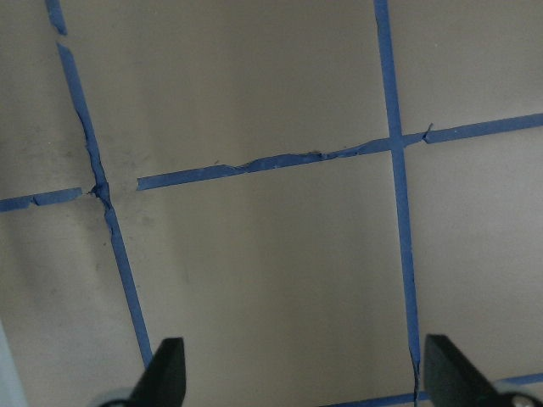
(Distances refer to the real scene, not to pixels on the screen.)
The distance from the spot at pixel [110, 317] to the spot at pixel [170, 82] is 8.2 inches.
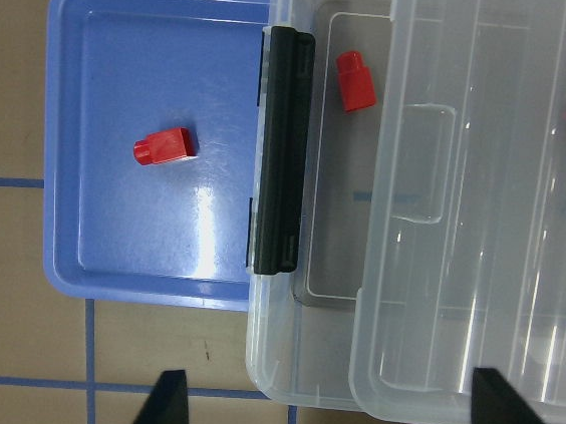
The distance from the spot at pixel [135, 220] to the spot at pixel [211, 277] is 4.1 inches.
